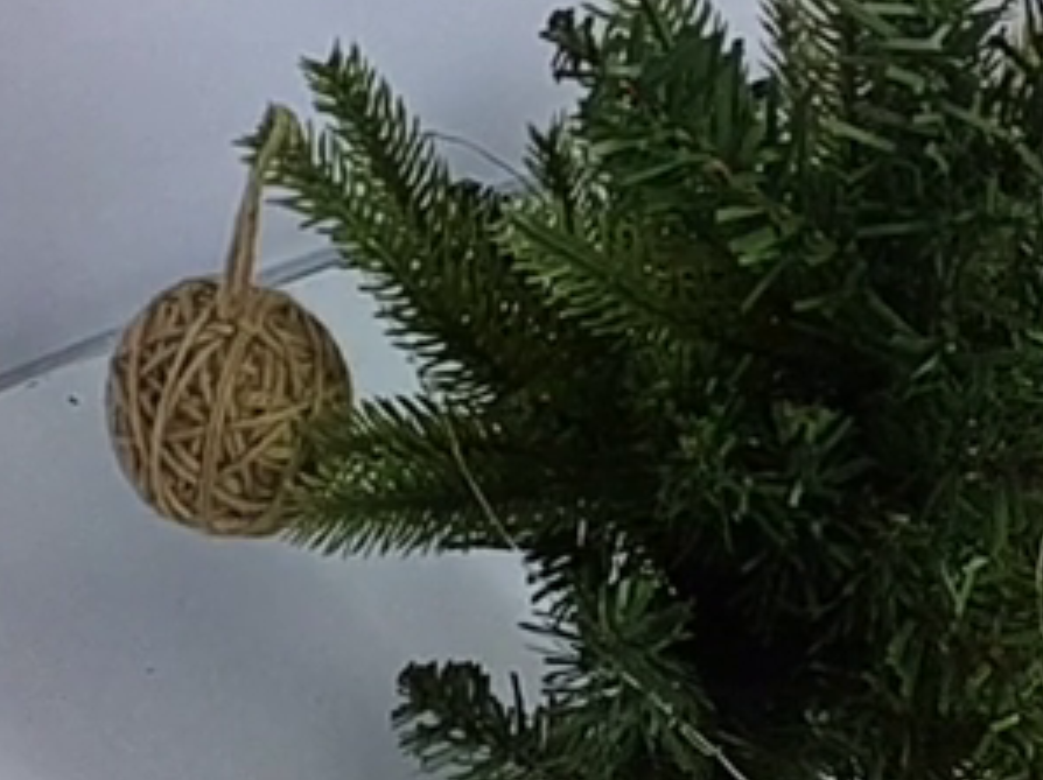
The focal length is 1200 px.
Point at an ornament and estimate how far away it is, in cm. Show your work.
Pixel: (225, 365)
Endpoints: (176, 288), (349, 381)
Size in pixels = √((349 − 176)² + (381 − 288)²) = 196 px
Actual size ≈ 4.0 cm
Distance = focal length × actual size / size in pixels = 1200 × 4.0 / 196 = 24.5 cm
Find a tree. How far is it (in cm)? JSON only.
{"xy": [817, 424], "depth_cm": 18.7}
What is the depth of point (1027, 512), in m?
0.178
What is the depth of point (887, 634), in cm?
19.5
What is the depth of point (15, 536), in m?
0.487
